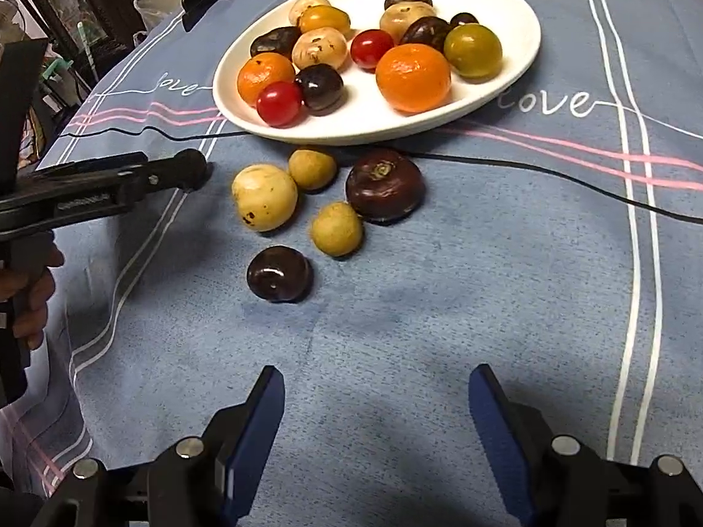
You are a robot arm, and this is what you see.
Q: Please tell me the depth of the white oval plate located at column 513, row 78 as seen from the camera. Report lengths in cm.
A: 18.8 cm.
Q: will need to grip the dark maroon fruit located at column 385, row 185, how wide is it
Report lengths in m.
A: 0.040 m.
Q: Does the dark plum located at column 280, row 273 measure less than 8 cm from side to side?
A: Yes.
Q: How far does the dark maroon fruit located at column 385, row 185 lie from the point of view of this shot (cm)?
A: 18.8 cm.
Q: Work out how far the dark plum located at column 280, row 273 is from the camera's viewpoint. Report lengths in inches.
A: 7.2 in.
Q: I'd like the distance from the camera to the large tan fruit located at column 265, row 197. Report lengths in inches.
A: 7.8 in.
